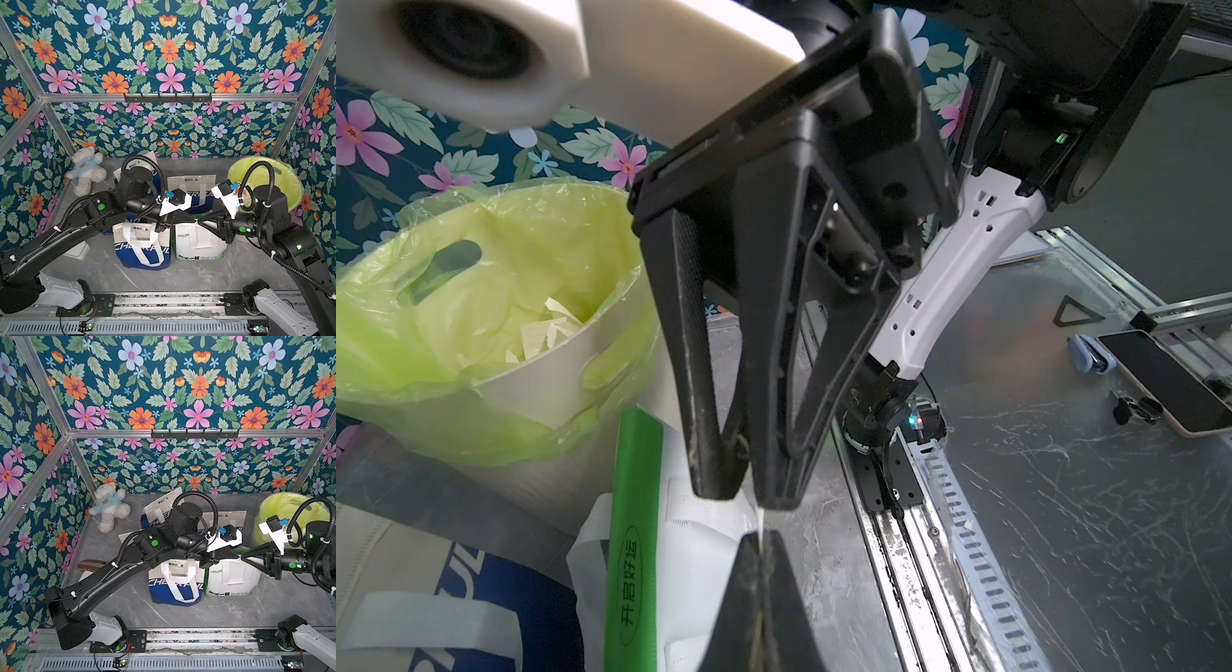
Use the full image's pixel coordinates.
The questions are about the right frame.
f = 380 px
Query: What's the distance from my viewpoint to the lime-lined bin @ x=528, y=378, in centimetres? Roughly is fine. Just the number.
Result: 23
Query: What's the distance from my viewpoint to pixel x=962, y=55, in centimetres? Roughly is fine. Just the number.
Result: 55
Query: What's the distance from my viewpoint to pixel x=1135, y=456, in centimetres? Roughly is fine. Just the number.
Result: 49
